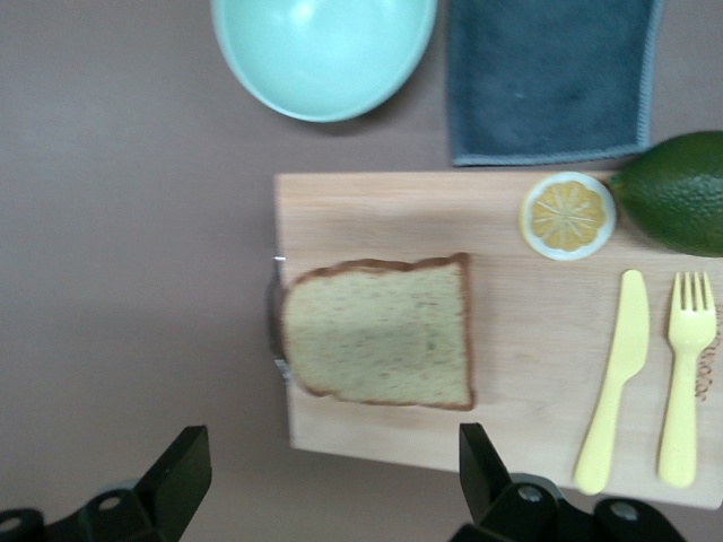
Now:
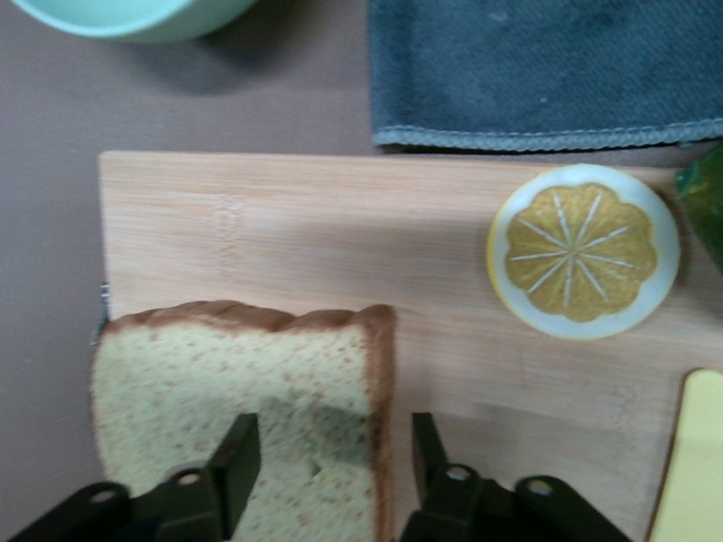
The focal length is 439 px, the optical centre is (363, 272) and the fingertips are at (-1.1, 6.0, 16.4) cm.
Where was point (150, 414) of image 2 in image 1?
[325, 329]
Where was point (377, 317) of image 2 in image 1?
[464, 258]
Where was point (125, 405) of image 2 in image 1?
[308, 326]
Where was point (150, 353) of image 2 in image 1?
[326, 293]
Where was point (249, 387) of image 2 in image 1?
[390, 305]
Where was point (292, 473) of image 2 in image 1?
[417, 351]
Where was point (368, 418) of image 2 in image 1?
[462, 312]
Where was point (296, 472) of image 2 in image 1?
[420, 349]
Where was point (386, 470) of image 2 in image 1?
[469, 342]
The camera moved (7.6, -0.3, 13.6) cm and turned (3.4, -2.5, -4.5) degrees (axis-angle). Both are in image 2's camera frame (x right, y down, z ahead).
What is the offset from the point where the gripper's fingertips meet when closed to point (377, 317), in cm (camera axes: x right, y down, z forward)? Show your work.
Match in image 1: (464, 258)
Lens distortion: small
Corrected for the turn = (464, 258) rotated by (-3.4, 2.5, 4.5) degrees = (484, 293)
Shift in x = 484 − 377 = 107 px
Pixels from centre = 484 − 363 = 121 px
Depth = (focal length × move right − pixels from centre × move ahead) ÷ shift = (439 × 7.6 − 121 × 13.6) ÷ 107 = (3336.4 − 1645.6) ÷ 107 = 1690.8 ÷ 107 = 15.8 cm
Right of the camera = (x − centre x) × depth ÷ focal length = (377 − 363) × 15.8 ÷ 439 = 0.5 cm
Down from the camera = (y − centre y) × depth ÷ focal length = (317 − 272) × 15.8 ÷ 439 = 1.6 cm
Offset = (right, down, depth) − fingertips = (0.5, 1.6, 15.8) − (-1.1, 6.0, 16.4) = (1.6, -4.4, -0.6) cm
Would closing now pinch that exact spot? no
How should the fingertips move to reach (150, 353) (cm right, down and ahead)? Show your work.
Match in image 1: (326, 293)
Lens distortion: small
Corrected for the turn = (326, 293) rotated by (-3.4, 2.5, 4.5) degrees = (343, 317)
Shift in x = 343 − 150 = 193 px
Pixels from centre = 343 − 363 = -20 px
Depth = (focal length × move right − pixels from centre × move ahead) ÷ shift = (439 × 7.6 − (-20) × 13.6) ÷ 193 = (3336.4 − (-272)) ÷ 193 = 3608.4 ÷ 193 = 18.7 cm
Right of the camera = (x − centre x) × depth ÷ focal length = (150 − 363) × 18.7 ÷ 439 = -9.1 cm
Down from the camera = (y − centre y) × depth ÷ focal length = (353 − 272) × 18.7 ÷ 439 = 3.5 cm
Offset = (right, down, depth) − fingertips = (-9.1, 3.5, 18.7) − (-1.1, 6.0, 16.4) = (-8.0, -2.5, 2.3) cm
Would closing now pinch that exact spot? no
